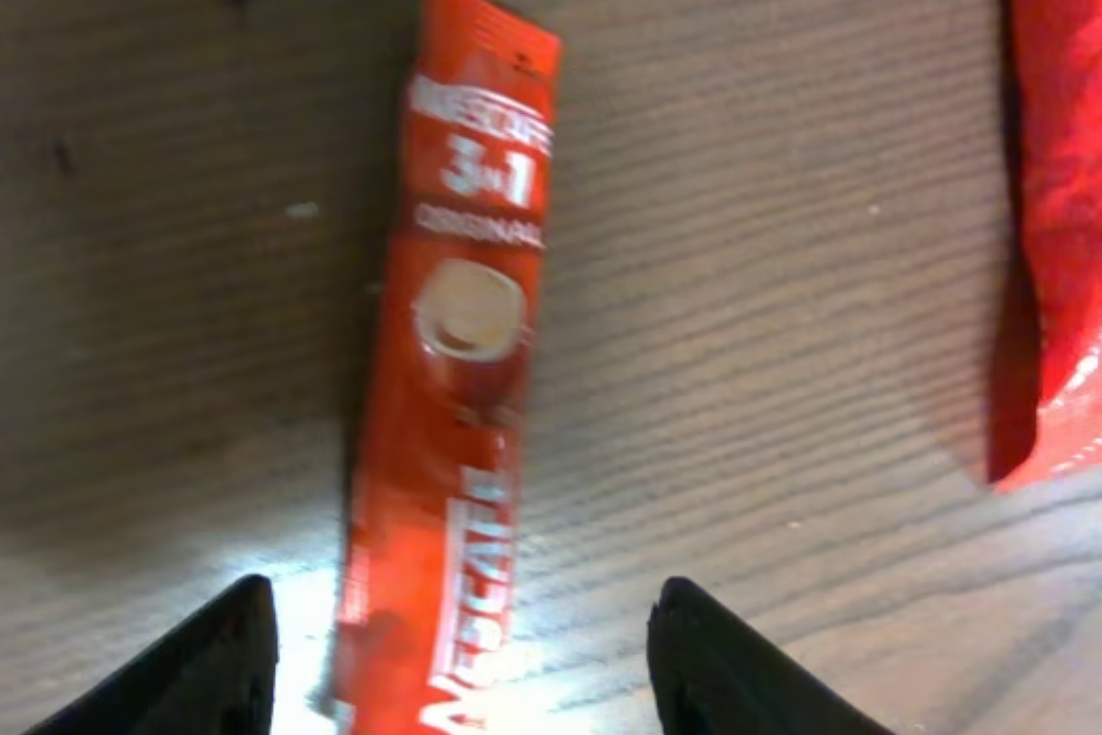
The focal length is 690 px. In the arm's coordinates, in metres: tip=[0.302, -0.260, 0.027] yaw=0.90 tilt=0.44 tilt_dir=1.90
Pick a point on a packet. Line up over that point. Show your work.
Packet: pixel (422, 617)
Going straight down, the gripper lands at: (433, 580)
Offset right in the image ~ -0.001 m
Offset up in the image ~ -0.006 m
Image right, in the arm's axes = (cos(yaw), sin(yaw)) = (cos(0.90), sin(0.90)) = (0.622, 0.783)
Image up, in the arm's axes = (-sin(yaw), cos(yaw)) = (-0.783, 0.622)
Move = offset right * image right + offset up * image up = -0.001 * (0.622, 0.783) + (-0.006) * (-0.783, 0.622) = (0.004, -0.005) m
Goal = tip + move = (0.302, -0.260) + (0.004, -0.005) = (0.306, -0.265) m
Distance to move = sqrt(0.004**2 + (-0.005)**2) = 0.006 m
Lined up before moving (within 0.02 m)? 0.006 < 0.02, so yes
